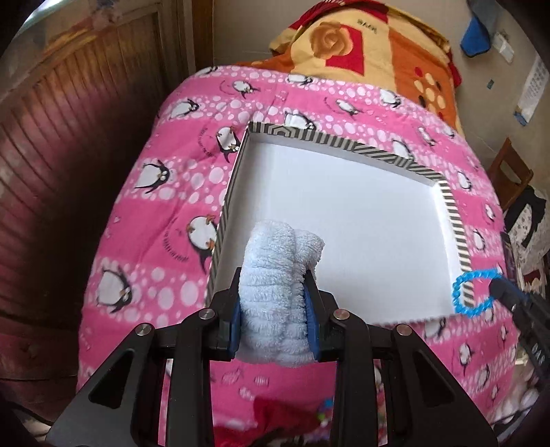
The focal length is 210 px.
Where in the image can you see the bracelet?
(472, 292)

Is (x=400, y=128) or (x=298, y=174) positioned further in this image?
(x=400, y=128)

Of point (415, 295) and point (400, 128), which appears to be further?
point (400, 128)

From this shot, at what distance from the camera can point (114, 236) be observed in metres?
0.19

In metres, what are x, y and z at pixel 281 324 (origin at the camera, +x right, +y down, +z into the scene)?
(0.004, 0.044, 0.087)

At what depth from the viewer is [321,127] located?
0.30 meters

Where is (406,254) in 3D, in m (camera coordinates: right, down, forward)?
(0.170, 0.038, 0.230)

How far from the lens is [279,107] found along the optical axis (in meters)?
0.31

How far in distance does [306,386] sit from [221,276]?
0.14m

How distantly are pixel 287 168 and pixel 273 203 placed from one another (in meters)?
0.06

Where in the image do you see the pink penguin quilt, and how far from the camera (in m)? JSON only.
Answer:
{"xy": [165, 219], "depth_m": 0.208}

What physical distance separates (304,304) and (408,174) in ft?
0.99

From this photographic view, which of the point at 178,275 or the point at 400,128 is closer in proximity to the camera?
the point at 178,275

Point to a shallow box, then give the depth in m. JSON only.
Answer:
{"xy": [236, 172], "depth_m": 0.220}

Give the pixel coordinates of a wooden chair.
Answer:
(506, 185)

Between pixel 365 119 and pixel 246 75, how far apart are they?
23.7 centimetres

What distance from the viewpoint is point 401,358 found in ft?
0.16

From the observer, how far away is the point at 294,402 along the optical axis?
0.488 feet

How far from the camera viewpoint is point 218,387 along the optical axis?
0.15 m

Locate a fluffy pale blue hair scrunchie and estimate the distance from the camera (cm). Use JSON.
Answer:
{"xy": [278, 272], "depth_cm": 9.6}

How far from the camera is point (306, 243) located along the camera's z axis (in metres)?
0.11

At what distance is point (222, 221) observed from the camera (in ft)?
0.62
